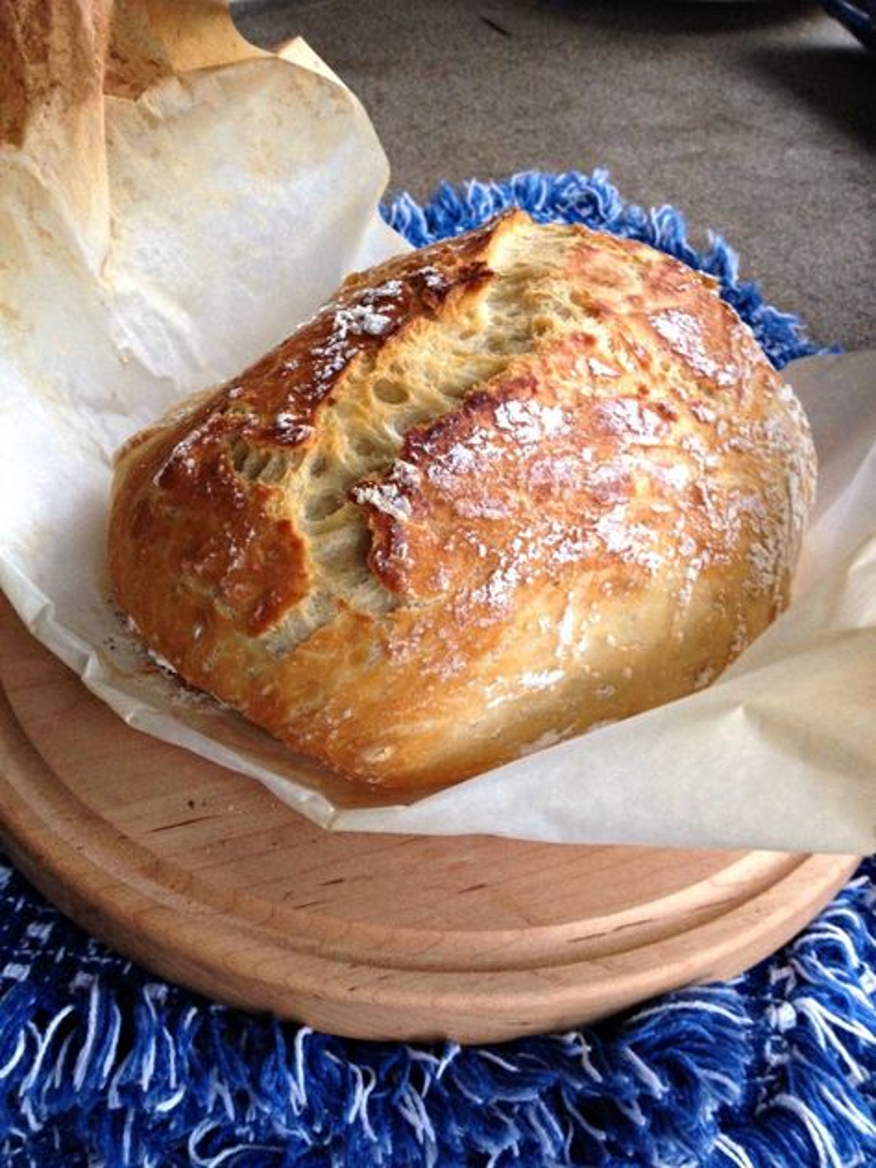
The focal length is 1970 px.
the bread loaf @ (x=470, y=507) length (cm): 21.0
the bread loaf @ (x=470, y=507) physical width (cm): 14.9
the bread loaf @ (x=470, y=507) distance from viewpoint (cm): 57.3
